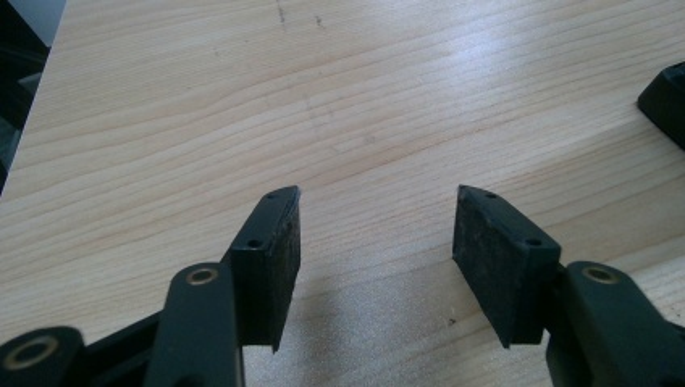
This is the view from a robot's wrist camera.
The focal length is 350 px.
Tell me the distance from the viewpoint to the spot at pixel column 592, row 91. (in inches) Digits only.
6.2

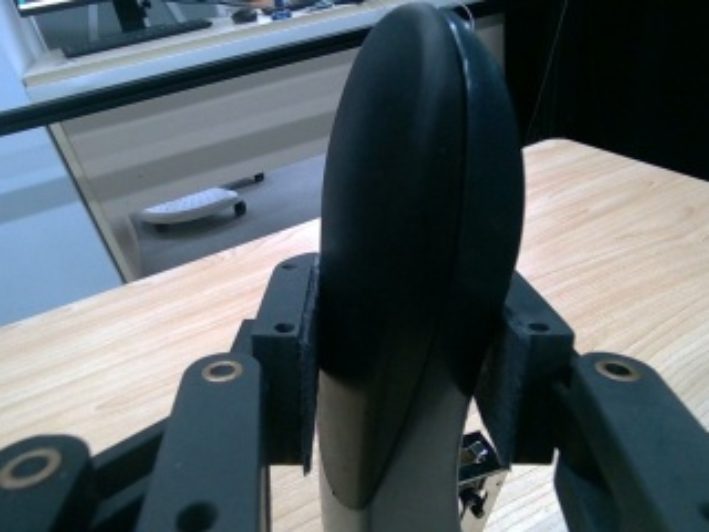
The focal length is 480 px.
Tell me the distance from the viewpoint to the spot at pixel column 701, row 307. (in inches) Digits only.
14.7

